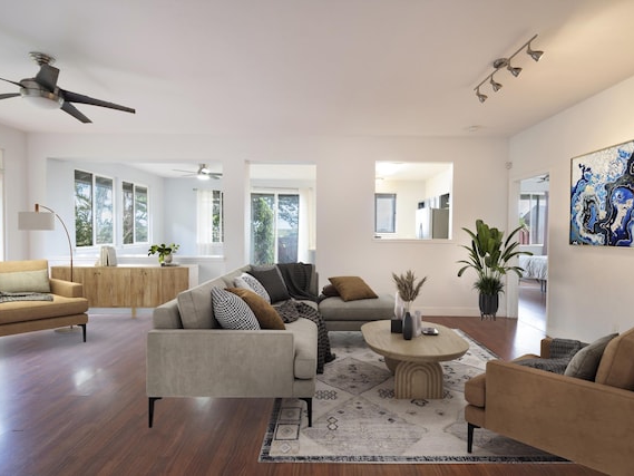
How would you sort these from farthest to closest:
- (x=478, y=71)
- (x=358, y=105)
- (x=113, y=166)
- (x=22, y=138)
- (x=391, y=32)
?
(x=113, y=166)
(x=22, y=138)
(x=358, y=105)
(x=478, y=71)
(x=391, y=32)

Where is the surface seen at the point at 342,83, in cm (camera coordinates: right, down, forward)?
(25, -151, 336)

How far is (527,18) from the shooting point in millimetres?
2277

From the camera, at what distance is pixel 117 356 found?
3602mm

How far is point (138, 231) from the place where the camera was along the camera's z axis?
26.9 ft

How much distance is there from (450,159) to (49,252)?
6.33 metres

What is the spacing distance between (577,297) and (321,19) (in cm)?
392

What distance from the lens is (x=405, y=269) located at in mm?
5354

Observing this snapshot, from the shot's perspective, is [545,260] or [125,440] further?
[545,260]

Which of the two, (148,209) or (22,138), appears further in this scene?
(148,209)

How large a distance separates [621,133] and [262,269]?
3948mm

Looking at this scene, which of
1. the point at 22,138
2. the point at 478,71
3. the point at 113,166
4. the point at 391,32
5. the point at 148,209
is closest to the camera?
the point at 391,32

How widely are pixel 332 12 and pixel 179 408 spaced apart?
9.67 ft

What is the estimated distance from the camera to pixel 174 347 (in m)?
2.20

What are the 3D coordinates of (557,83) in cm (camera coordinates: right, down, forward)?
(232, -149, 327)

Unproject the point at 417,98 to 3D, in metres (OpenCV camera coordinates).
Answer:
(1.09, -1.51, 3.71)

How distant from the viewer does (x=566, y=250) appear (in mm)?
4004

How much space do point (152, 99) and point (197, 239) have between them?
5068 millimetres

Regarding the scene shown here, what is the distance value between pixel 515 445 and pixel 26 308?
4605mm

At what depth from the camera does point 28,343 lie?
3976 mm

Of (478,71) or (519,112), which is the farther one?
(519,112)

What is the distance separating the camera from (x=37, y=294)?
13.4ft

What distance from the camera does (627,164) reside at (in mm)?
3144
